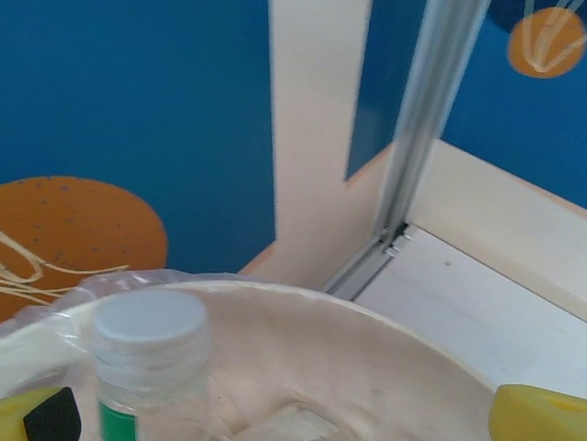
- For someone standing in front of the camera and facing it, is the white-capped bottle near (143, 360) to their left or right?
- Right
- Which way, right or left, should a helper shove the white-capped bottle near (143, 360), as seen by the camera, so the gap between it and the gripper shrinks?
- Right
